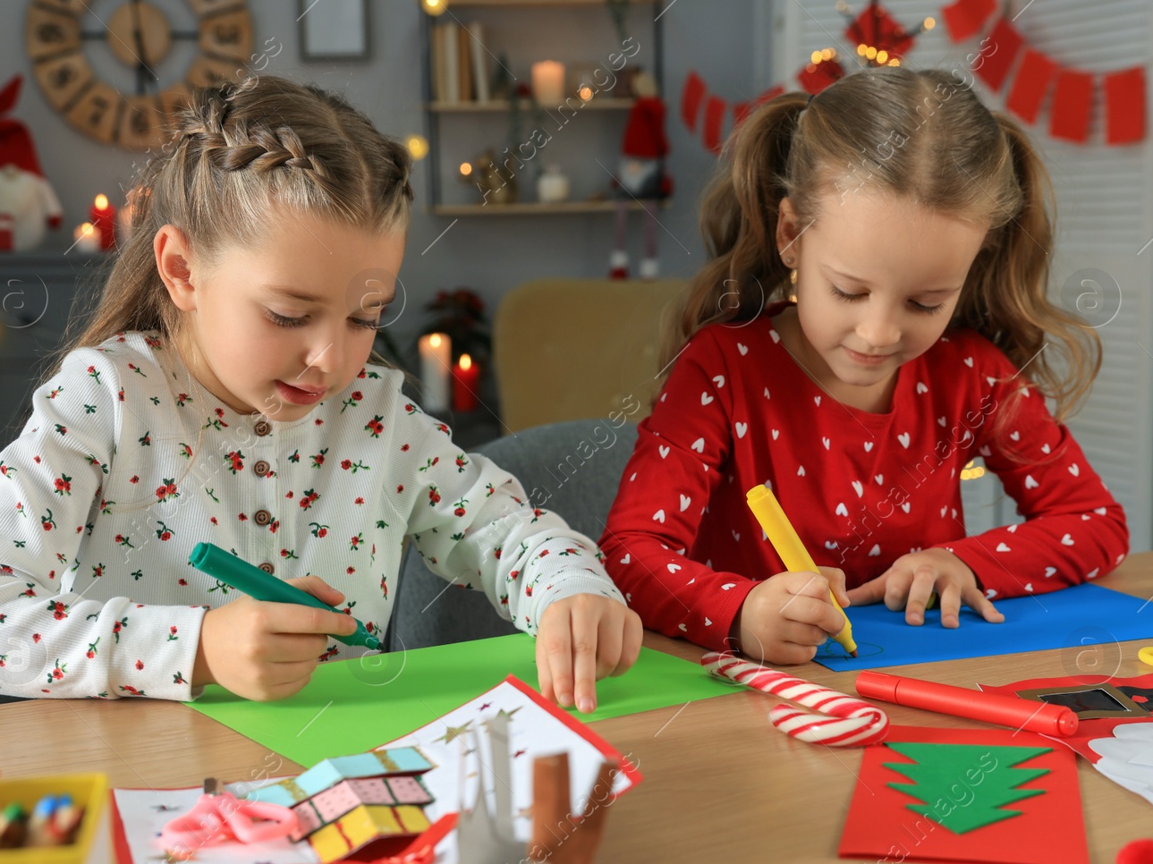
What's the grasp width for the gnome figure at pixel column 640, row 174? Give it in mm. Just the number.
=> 107
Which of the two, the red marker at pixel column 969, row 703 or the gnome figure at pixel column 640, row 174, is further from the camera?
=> gnome figure
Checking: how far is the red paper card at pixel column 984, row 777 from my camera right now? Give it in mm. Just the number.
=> 1038
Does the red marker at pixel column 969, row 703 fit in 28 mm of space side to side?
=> Yes
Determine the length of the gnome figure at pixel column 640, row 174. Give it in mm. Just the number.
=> 452
